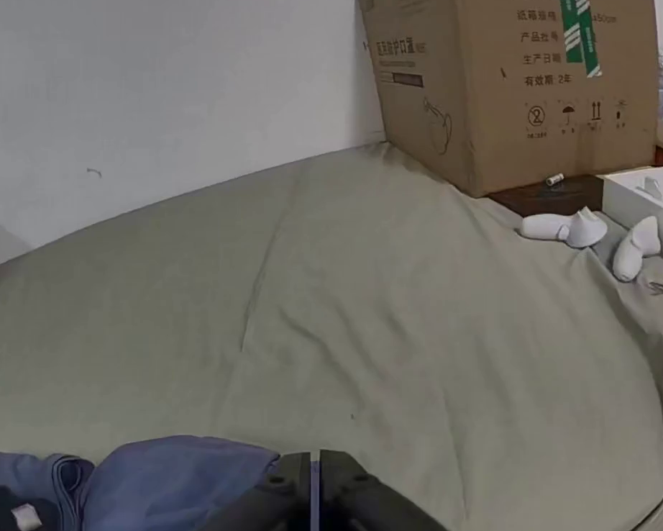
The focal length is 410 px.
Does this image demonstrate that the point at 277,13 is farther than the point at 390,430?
Yes

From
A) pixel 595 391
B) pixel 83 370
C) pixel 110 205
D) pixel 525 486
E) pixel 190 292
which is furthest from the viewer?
pixel 110 205

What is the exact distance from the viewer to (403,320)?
46.9 centimetres

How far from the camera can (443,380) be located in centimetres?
37.7

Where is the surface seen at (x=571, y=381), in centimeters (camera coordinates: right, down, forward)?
(23.0, 10.7, 33.8)

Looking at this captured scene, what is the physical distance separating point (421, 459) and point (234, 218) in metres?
0.707

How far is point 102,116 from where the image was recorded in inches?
42.23

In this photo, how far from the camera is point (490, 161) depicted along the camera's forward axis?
72.9 cm

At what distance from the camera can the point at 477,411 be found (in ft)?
1.104

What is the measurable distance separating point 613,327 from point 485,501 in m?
0.256

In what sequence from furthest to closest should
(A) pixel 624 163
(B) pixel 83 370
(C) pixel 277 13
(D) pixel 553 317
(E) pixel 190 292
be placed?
(C) pixel 277 13 → (A) pixel 624 163 → (E) pixel 190 292 → (B) pixel 83 370 → (D) pixel 553 317

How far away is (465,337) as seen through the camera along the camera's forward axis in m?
0.423

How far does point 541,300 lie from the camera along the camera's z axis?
45.1 centimetres

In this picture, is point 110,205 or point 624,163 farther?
point 110,205

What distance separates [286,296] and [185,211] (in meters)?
0.604

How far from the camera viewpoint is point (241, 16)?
40.88 inches

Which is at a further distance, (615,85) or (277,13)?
(277,13)

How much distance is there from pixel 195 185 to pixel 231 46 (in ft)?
1.463

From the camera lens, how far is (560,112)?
698 millimetres

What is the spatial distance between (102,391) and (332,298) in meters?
0.327

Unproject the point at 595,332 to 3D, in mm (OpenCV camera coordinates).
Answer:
(289, 69, 384)

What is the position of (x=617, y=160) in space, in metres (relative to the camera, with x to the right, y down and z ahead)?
(0.649, -0.244, 0.767)

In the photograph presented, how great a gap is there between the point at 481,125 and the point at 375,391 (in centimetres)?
54.4
